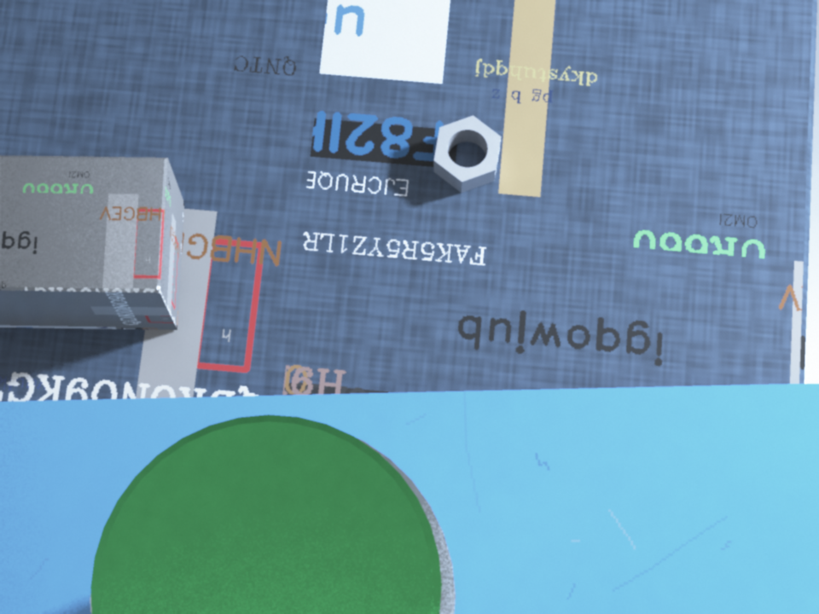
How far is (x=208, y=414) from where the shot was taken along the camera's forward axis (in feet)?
1.823

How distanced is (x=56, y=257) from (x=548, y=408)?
152 millimetres

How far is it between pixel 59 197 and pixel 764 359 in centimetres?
21.6

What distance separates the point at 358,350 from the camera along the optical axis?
56.4cm

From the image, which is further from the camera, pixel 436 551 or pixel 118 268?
pixel 118 268

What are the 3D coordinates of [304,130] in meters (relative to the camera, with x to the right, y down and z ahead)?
(-0.033, -0.056, 0.584)

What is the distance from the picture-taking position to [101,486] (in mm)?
550

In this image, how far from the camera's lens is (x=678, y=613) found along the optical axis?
1.765 feet

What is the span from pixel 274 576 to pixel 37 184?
0.190 metres

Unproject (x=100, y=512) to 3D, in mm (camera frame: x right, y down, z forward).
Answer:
(-91, 61, 548)

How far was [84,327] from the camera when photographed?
1.853ft

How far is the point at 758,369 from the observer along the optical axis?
561mm

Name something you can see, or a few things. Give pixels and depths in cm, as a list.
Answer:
- nut (475, 136): 57.7 cm

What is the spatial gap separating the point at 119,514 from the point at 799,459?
0.237 meters

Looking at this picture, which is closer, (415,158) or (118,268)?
(118,268)

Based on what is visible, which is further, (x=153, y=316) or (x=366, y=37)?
(x=366, y=37)

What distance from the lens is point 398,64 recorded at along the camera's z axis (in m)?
0.590

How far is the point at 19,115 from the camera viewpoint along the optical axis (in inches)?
23.09
